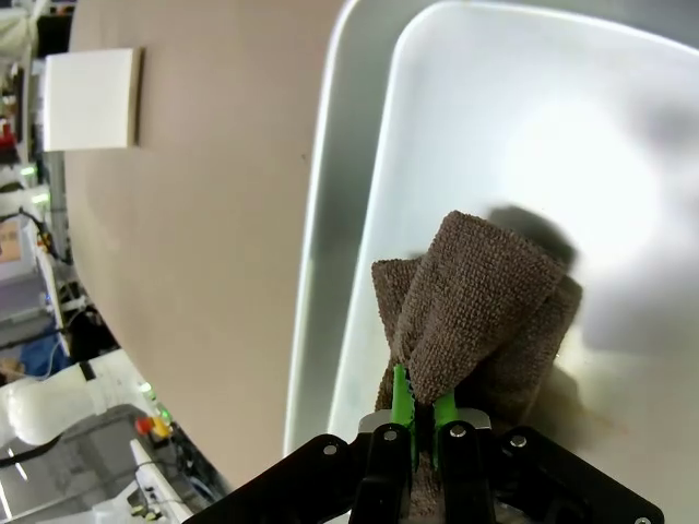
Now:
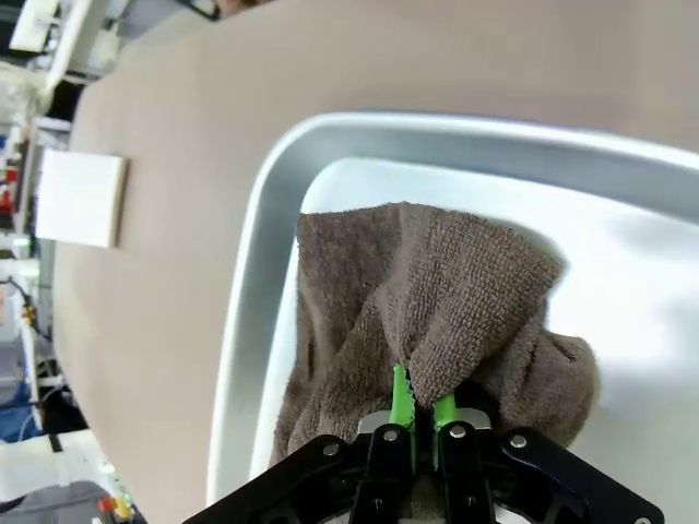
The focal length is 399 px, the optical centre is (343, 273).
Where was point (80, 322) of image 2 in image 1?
[100, 237]
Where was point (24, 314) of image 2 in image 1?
[39, 242]
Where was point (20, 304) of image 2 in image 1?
[34, 233]
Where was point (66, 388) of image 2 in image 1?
[89, 308]
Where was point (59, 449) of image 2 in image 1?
[92, 376]
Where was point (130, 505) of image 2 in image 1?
[169, 424]
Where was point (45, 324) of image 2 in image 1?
[62, 248]
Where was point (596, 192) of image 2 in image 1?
out of view
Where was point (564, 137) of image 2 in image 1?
out of view
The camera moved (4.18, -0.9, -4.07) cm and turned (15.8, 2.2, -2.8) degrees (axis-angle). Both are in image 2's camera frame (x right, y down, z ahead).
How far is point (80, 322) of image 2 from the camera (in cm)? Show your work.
Match in image 1: (100, 237)
Lens distortion: too large to triangulate
Depth ≈ 54.1 cm
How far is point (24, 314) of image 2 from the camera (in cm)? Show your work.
Match in image 1: (39, 242)
Lens distortion: too large to triangulate
Depth ≈ 167.9 cm
